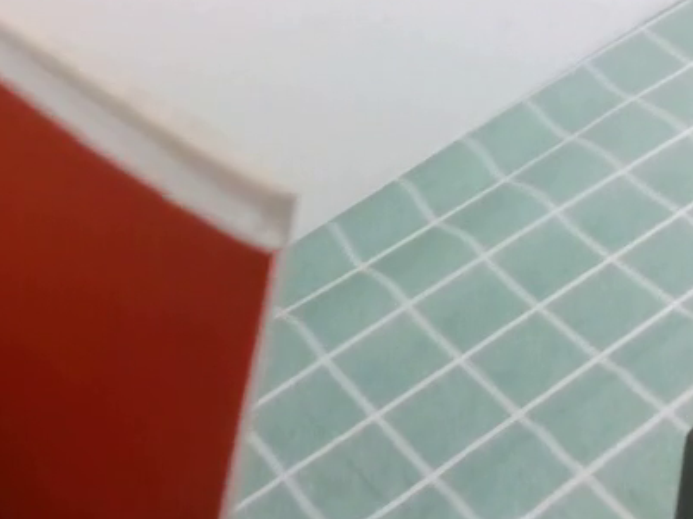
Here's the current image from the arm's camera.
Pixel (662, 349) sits 46.7 centimetres from the camera.
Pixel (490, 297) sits 50.2 centimetres from the camera.
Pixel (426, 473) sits 43.4 centimetres from the camera.
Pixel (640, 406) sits 44.6 centimetres from the camera.
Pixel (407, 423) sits 45.4 centimetres from the camera.
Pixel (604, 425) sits 44.1 centimetres from the camera.
